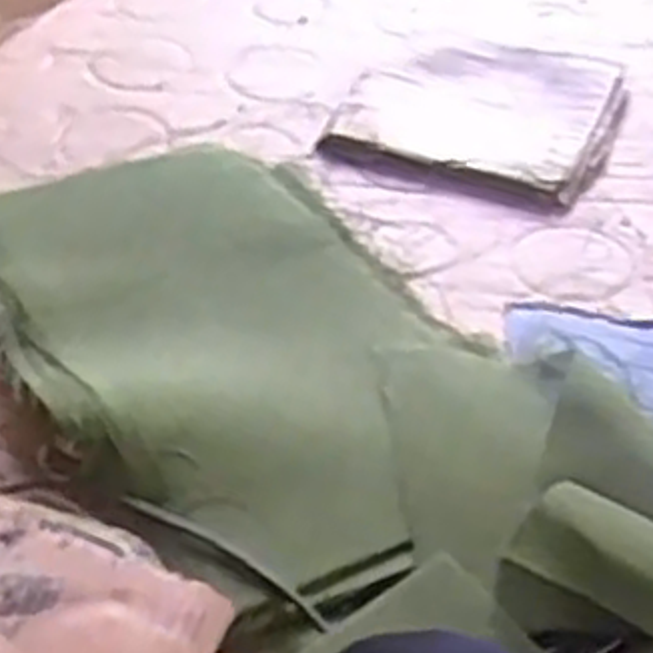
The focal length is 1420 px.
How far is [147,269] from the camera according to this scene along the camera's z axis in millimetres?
1254

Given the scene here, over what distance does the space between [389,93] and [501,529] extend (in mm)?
651

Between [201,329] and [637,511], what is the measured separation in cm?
39.2

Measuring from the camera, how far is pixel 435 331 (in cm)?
128.4

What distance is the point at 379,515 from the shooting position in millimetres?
1091

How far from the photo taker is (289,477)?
43.41 inches

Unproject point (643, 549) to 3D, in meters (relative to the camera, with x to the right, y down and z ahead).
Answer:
(0.234, 0.165, 1.051)

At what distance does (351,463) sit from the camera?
3.674 feet

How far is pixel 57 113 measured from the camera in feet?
4.987

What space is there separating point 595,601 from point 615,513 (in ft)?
0.230

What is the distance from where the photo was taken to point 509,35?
1.670 metres

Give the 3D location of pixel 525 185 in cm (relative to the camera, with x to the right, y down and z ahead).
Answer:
(19.7, -14.0, 141.6)

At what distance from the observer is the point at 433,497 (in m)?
1.110

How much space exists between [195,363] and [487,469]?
254 millimetres

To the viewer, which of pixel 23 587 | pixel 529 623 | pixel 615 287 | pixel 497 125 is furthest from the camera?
pixel 497 125

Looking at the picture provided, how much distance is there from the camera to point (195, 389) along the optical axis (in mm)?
1151

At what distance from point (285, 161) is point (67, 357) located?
1.326ft

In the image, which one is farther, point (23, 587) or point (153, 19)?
point (153, 19)

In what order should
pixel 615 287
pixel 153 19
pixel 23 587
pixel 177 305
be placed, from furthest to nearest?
pixel 153 19 → pixel 615 287 → pixel 177 305 → pixel 23 587

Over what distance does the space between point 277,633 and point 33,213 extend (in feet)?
1.651

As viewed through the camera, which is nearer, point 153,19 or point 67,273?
point 67,273

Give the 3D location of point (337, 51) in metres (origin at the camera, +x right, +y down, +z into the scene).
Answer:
(0.013, -0.326, 1.691)

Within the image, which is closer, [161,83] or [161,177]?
[161,177]
